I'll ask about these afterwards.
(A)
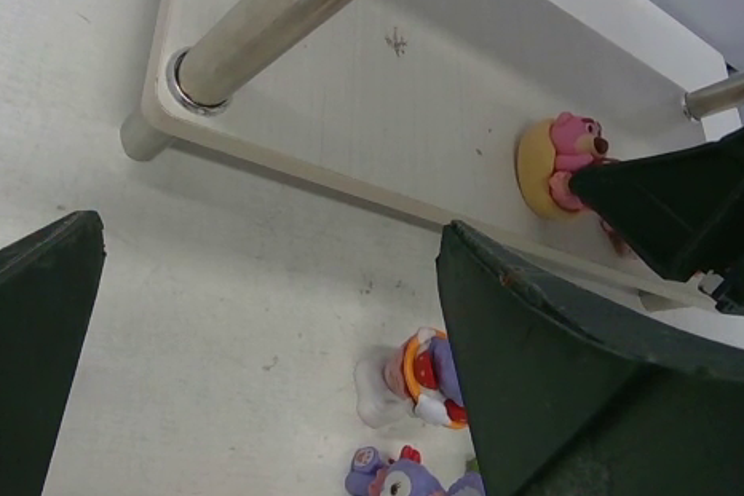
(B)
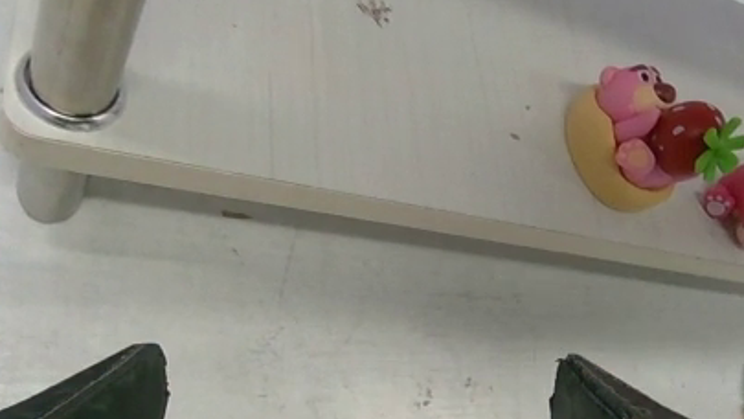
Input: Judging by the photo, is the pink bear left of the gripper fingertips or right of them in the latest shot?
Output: right
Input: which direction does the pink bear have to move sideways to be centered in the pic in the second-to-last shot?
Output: left
